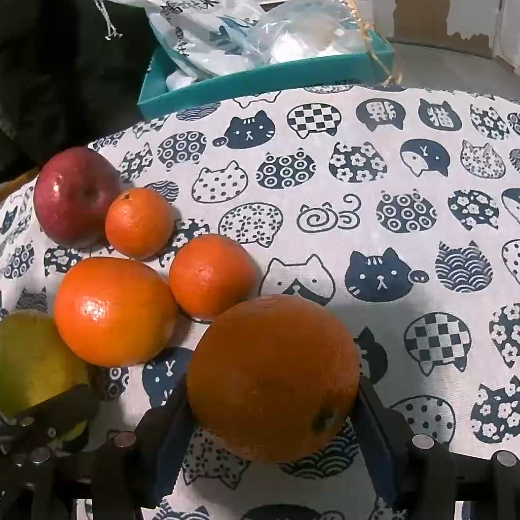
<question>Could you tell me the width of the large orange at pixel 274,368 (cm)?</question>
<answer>5 centimetres.</answer>
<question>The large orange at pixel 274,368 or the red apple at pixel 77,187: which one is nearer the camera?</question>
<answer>The large orange.</answer>
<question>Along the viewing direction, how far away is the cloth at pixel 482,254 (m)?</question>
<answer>0.16 metres.</answer>
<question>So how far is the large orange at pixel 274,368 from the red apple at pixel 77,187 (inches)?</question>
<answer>7 inches.</answer>
